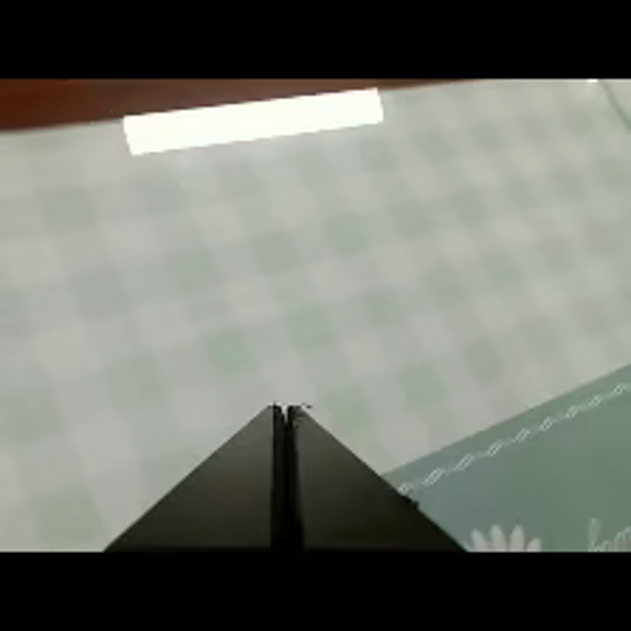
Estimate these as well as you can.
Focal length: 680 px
If I'm looking through this camera, how far away is point x=592, y=190?
A) 752mm
B) 348mm
Answer: A
By how much does the camera's distance to point x=573, y=322 exceed its distance to point x=170, y=226?
A) 879mm
B) 114mm
C) 225mm
D) 445mm
Answer: B
What is the distance between point x=432, y=122 and point x=207, y=438, measured point to point?
A) 273mm
B) 181mm
C) 410mm
Answer: C
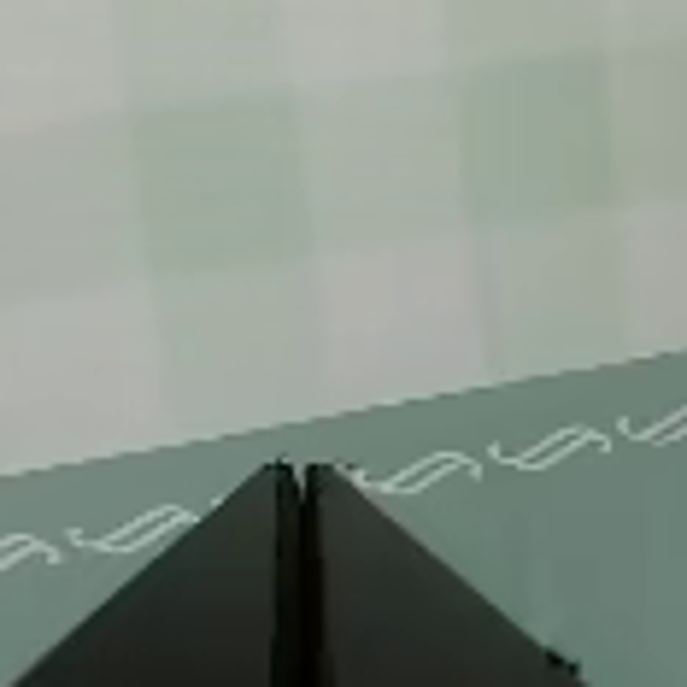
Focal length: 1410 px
If I'm looking through this camera, how far away is point x=179, y=184?
A) 98mm
B) 328mm
C) 601mm
D) 179mm
Answer: B
What is the distance between point x=619, y=607 and point x=143, y=126, measured point to point?
A) 175mm
B) 99mm
Answer: A
